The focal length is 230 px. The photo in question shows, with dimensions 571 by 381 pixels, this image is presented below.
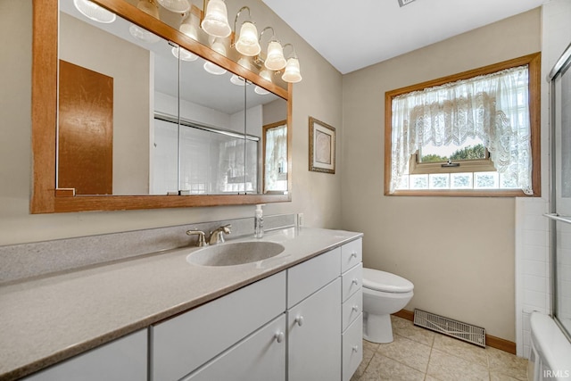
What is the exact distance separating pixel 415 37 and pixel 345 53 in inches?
22.2

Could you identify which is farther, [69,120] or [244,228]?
[244,228]

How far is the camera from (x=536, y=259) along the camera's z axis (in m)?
1.55

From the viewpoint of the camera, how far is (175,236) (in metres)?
1.08

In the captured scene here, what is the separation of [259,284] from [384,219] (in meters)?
1.77

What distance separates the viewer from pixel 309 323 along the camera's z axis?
3.31 ft

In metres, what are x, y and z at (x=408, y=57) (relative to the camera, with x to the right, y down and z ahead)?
(1.12, -1.21, 2.10)

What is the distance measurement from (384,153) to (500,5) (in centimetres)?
121

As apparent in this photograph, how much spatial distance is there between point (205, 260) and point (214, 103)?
0.83 m

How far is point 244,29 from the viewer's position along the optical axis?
4.20 ft

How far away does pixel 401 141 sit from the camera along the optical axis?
2107mm

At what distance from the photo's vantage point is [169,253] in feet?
3.24

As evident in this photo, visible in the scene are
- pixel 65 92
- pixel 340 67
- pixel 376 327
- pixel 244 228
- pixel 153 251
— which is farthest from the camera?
pixel 340 67

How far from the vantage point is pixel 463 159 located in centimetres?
191

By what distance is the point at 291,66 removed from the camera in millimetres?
1554

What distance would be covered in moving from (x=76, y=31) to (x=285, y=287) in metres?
1.19

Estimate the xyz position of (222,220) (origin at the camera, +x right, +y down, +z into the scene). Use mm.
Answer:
(-359, 173, 1314)

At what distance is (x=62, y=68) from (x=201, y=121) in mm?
524

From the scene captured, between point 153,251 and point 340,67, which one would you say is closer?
point 153,251

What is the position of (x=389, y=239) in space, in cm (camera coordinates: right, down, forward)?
(98, 46, 218)

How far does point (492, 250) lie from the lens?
1720 millimetres

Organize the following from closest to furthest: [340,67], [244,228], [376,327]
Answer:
[244,228] → [376,327] → [340,67]

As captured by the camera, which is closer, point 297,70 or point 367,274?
point 297,70
